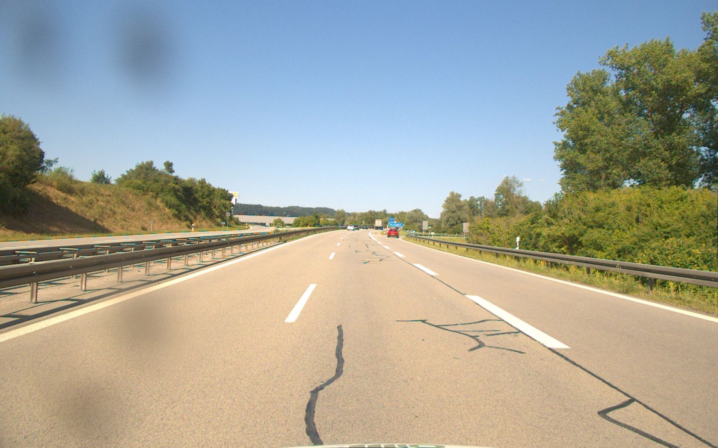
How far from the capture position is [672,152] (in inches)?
3097

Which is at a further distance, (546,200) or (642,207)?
(546,200)

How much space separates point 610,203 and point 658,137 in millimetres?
43860

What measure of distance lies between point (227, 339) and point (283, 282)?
8.12 meters

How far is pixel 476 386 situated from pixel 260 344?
3063 millimetres

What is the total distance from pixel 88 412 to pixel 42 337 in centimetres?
379

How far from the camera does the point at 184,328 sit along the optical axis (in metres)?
8.77

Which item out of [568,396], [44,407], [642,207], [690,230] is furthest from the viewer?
[642,207]

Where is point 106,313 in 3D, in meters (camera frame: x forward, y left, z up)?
(10.05, 4.31, -1.48)

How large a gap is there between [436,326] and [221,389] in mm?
4489

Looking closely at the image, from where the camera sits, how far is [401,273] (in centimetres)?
2000

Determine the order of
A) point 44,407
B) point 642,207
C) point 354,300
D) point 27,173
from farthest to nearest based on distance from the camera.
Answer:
point 27,173 > point 642,207 > point 354,300 > point 44,407

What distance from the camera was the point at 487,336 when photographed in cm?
865

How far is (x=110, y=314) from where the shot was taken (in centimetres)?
999

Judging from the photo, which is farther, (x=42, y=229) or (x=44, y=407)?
(x=42, y=229)

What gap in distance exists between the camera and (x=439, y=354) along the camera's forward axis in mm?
7335

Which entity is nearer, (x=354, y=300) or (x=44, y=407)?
(x=44, y=407)

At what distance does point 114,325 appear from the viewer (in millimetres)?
8986

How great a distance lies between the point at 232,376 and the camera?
6.05 meters

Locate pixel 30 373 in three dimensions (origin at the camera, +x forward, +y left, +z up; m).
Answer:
(6.14, 3.40, -1.48)

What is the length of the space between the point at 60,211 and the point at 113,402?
55892 millimetres

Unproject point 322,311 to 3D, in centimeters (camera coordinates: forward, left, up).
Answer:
(1069, 75, -155)

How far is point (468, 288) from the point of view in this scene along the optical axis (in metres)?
15.4
